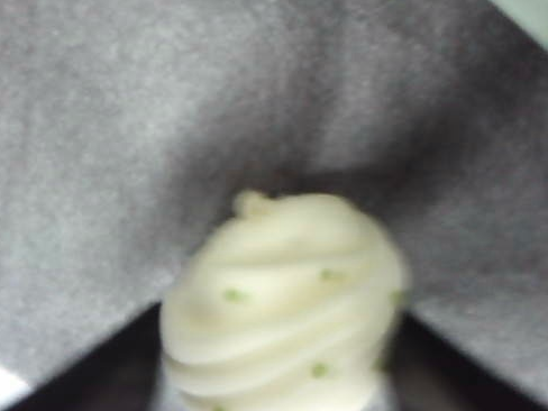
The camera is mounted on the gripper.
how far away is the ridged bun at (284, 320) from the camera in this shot Roughly 9.3 cm.
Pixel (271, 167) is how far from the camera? About 12.0 cm from the camera.
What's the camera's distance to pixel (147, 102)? 11.5 cm or so.
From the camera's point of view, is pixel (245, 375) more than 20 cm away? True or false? false
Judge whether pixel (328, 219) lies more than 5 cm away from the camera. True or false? true
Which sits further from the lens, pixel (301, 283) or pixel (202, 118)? Pixel (202, 118) is farther.
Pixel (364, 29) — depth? Roughly 10.9 cm.
